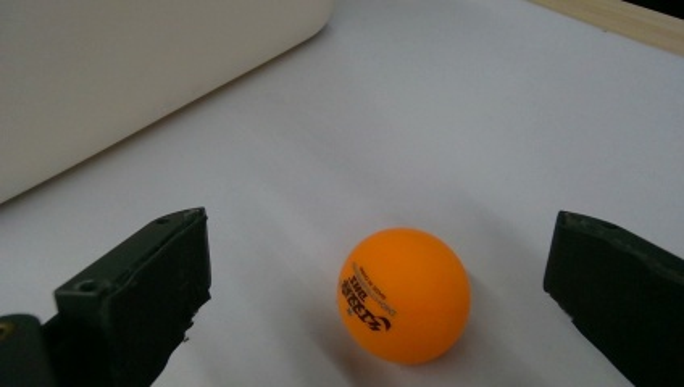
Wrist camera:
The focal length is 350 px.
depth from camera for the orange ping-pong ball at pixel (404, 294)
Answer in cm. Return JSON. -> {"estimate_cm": 9}
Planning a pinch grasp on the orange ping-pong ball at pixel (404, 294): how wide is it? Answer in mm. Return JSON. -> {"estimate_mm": 38}
